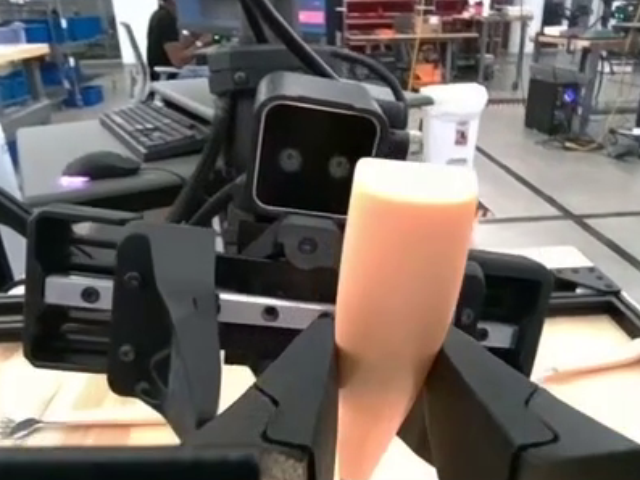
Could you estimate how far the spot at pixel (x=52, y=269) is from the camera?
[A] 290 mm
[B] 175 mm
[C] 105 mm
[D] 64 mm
B
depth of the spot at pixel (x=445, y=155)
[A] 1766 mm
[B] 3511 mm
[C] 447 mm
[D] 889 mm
B
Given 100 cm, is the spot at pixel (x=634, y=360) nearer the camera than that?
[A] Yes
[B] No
A
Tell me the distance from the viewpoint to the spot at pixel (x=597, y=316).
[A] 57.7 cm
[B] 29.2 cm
A
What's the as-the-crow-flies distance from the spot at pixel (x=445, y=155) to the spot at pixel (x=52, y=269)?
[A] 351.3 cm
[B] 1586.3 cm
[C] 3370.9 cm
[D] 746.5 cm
A
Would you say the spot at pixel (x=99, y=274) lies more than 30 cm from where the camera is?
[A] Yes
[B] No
B
